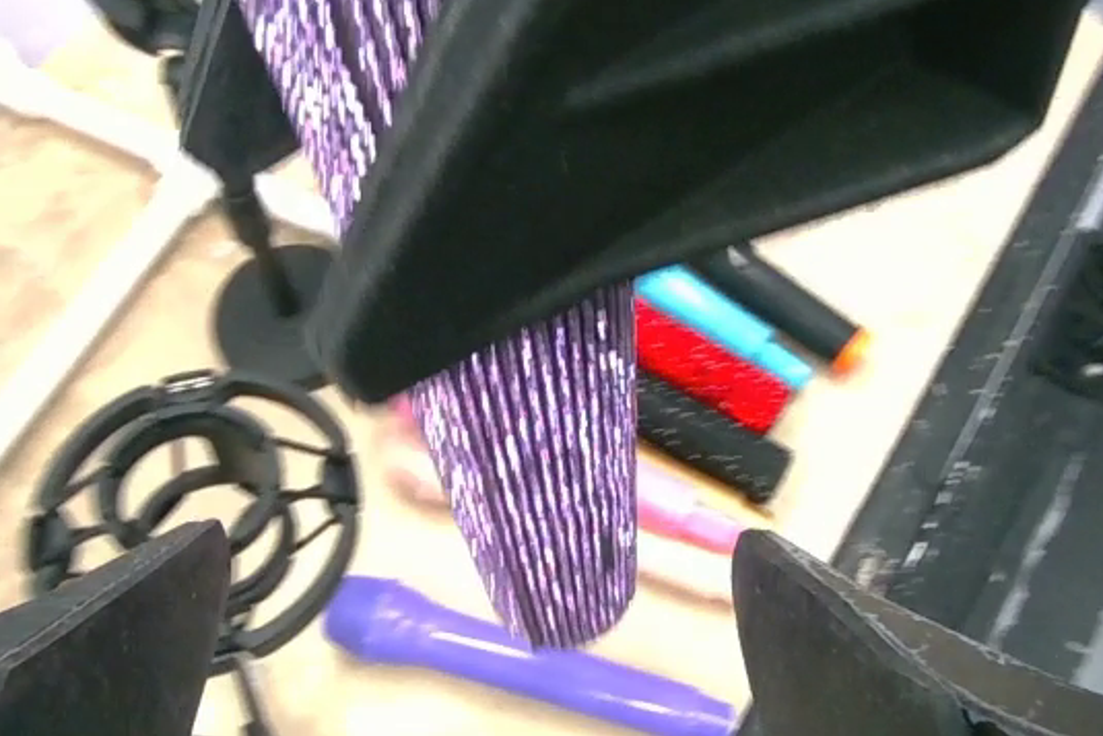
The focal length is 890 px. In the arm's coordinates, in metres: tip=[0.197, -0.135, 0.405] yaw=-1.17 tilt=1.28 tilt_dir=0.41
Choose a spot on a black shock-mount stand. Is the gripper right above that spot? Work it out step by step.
Black shock-mount stand: pixel (168, 413)
Going straight down, the gripper lands at: (479, 544)
Offset right in the picture ≈ -0.103 m
Offset up in the picture ≈ 0.069 m
Picture right, in the arm's axes = (cos(yaw), sin(yaw)) = (cos(-1.17), sin(-1.17)) = (0.390, -0.921)
Picture up, in the arm's axes = (-sin(yaw), cos(yaw)) = (0.921, 0.390)
Move = offset right × picture right + offset up × picture up = -0.103 × (0.390, -0.921) + 0.069 × (0.921, 0.390) = (0.023, 0.122) m
New position = tip + move = (0.197, -0.135) + (0.023, 0.122) = (0.220, -0.013) m
Distance to move = √(0.023² + 0.122²) = 0.124 m
Lined up (within 0.02 m)? 0.124 ≥ 0.02, so no
